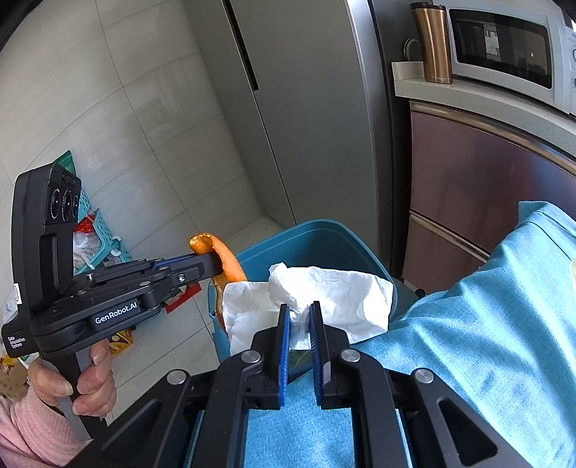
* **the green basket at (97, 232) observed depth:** 830 mm.
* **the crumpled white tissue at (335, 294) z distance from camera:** 131 mm.
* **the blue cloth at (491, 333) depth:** 106 mm.
